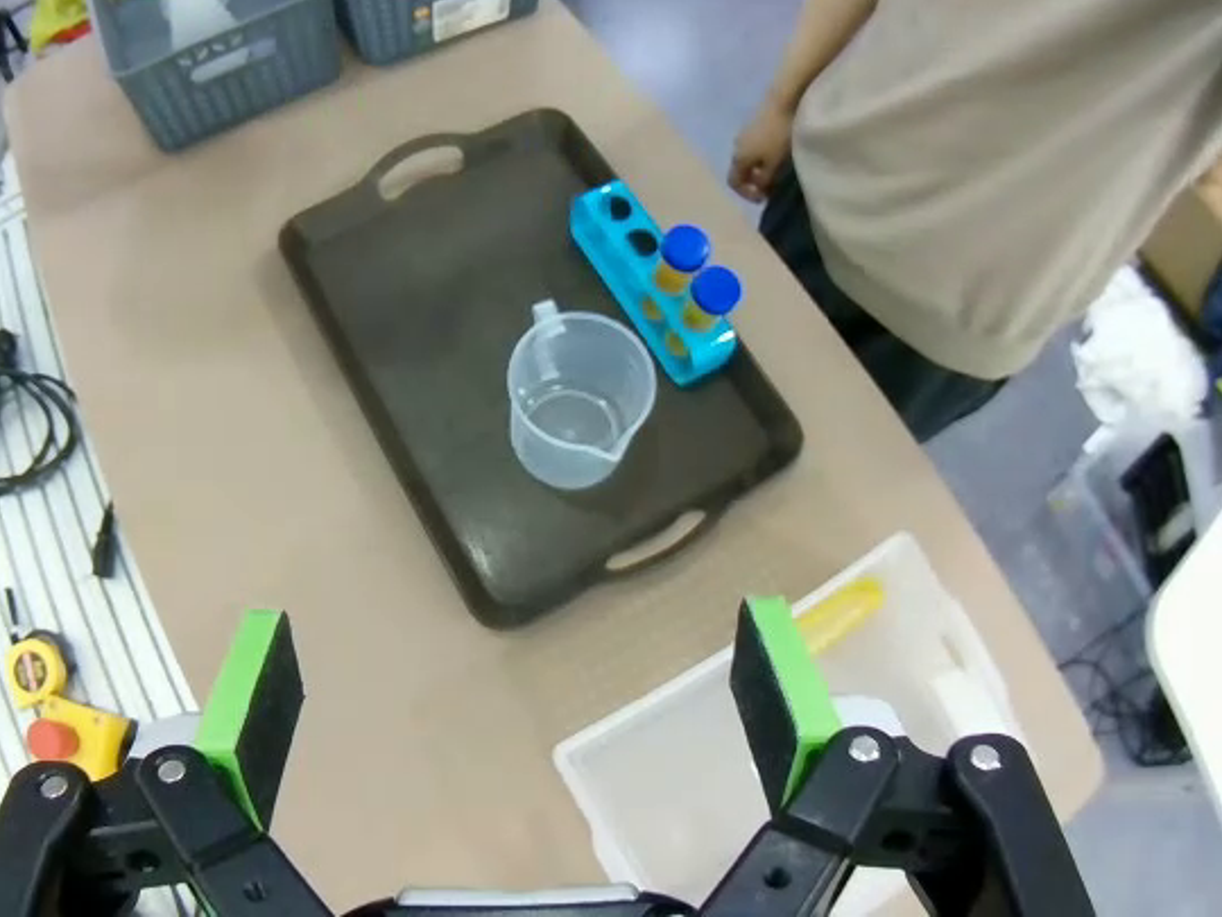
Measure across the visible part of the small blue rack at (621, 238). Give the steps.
Physical span ≈ 17.4 cm
Edges: (589, 191), (713, 370)
Span in pixels = √((713 − 589)² + (370 − 191)²) = 218 px
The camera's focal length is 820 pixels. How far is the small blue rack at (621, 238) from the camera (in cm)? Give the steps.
Depth = focal length × physical span / span in pixels = 820 × 17.4 / 218 = 65.4 cm
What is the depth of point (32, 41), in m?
1.674
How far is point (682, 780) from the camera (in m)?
0.535
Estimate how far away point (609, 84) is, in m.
0.774
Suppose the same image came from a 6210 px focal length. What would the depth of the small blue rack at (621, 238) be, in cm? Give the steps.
Depth = focal length × physical span / span in pixels = 6210 × 17.4 / 218 = 495.7 cm
